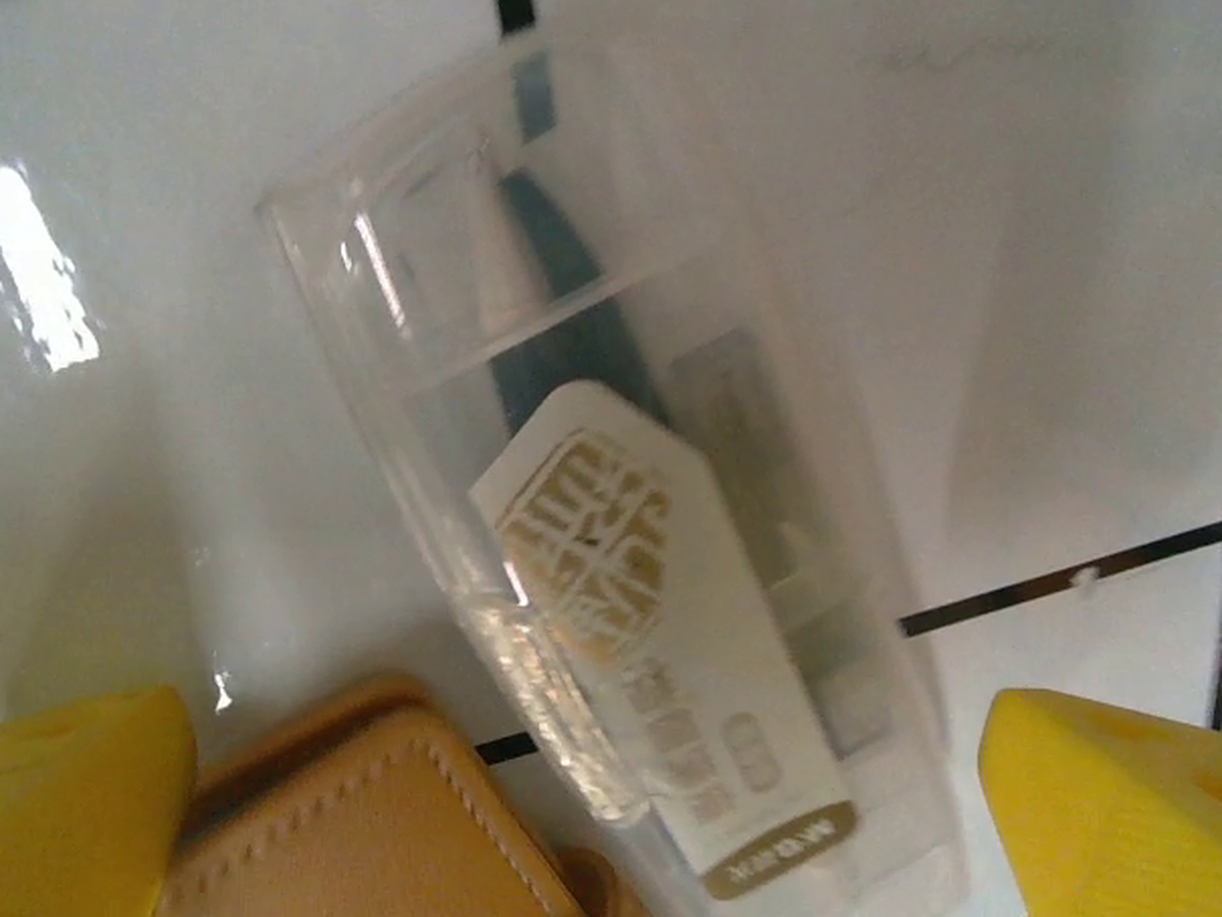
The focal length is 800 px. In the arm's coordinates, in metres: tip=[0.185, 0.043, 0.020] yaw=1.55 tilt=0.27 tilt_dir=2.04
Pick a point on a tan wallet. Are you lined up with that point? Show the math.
Tan wallet: at (354, 817)
Where the gripper would land: (583, 727)
Gap right in the image: about -0.027 m
Gap up in the image: about -0.008 m
Image right, in the arm's axes = (cos(yaw), sin(yaw)) = (cos(1.55), sin(1.55)) = (0.021, 1.000)
Image up, in the arm's axes = (-sin(yaw), cos(yaw)) = (-1.000, 0.021)
Move = gap right * image right + gap up * image up = -0.027 * (0.021, 1.000) + (-0.008) * (-1.000, 0.021) = (0.007, -0.027) m
Target = tip + move = (0.185, 0.043) + (0.007, -0.027) = (0.192, 0.016) m
Length of the move = sqrt(0.007^2 + (-0.027)^2) = 0.028 m
Lined up (within 0.02 m)? 0.028 >= 0.02, so no
